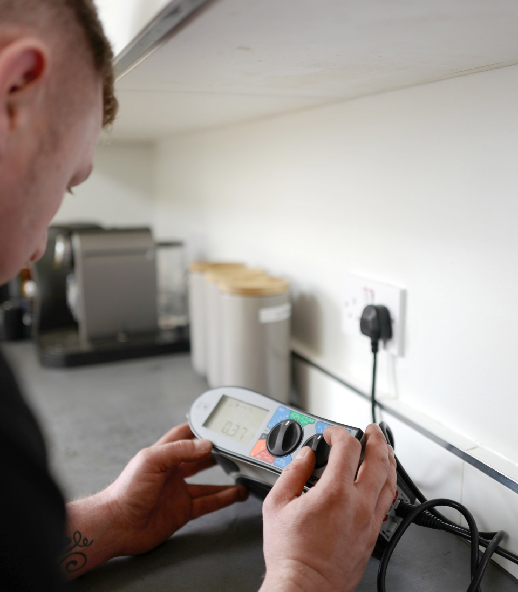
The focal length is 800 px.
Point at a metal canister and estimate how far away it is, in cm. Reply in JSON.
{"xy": [256, 334], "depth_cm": 106.2}
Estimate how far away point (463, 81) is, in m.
0.795
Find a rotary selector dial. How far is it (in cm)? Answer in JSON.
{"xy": [284, 438], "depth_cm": 76.8}
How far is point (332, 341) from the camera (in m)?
1.064
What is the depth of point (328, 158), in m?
1.030
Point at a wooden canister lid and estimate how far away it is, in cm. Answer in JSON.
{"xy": [254, 286], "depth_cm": 105.8}
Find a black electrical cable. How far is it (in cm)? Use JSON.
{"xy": [373, 382], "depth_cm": 91.9}
